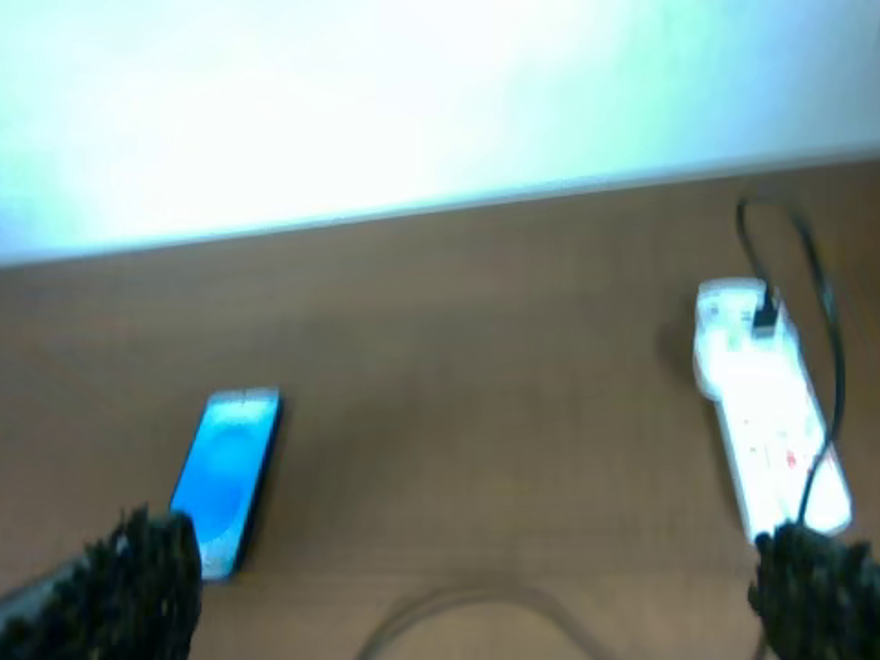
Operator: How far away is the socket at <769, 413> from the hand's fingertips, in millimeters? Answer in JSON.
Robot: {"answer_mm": 388}
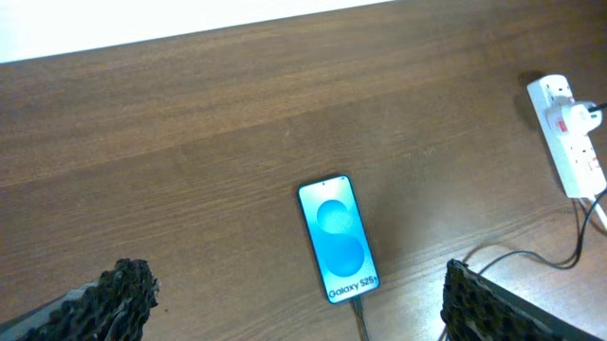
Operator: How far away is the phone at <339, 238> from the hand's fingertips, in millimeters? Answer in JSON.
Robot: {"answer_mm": 324}
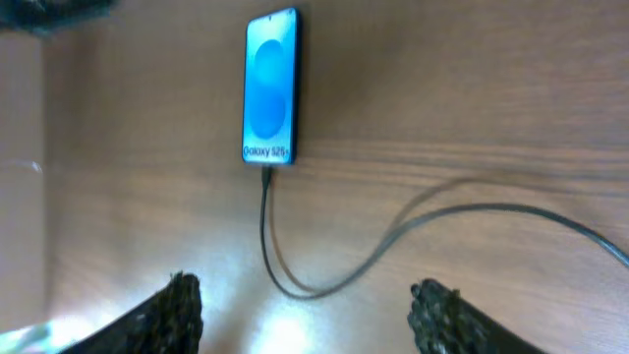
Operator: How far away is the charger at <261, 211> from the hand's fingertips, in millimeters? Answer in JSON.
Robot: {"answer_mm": 272}
